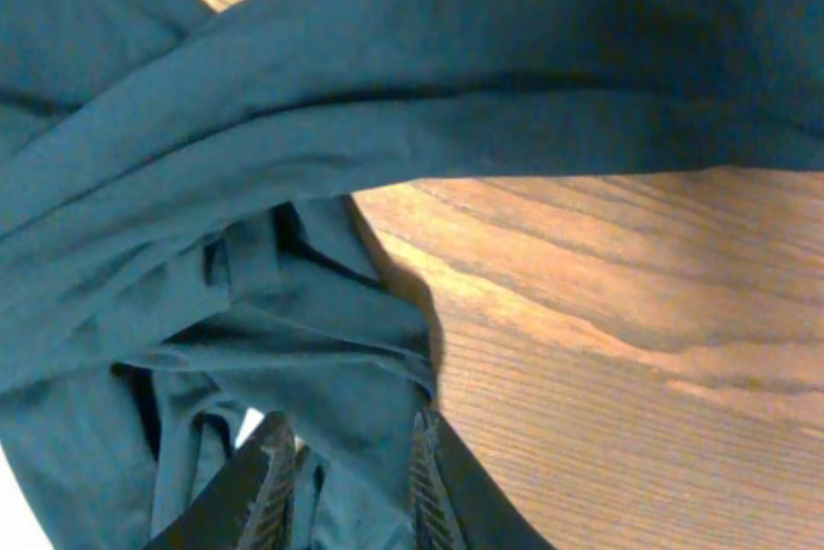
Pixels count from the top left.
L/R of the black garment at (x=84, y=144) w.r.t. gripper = left
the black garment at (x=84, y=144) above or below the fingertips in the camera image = above
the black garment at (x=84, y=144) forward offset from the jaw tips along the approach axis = 17.5 centimeters
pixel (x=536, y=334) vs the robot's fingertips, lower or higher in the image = higher
